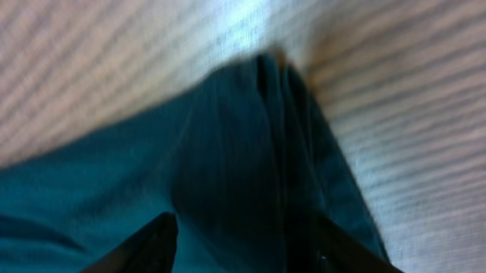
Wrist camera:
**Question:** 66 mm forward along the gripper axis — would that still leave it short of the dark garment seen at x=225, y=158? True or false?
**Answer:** false

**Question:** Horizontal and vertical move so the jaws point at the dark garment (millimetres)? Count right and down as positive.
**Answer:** [-8, -7]

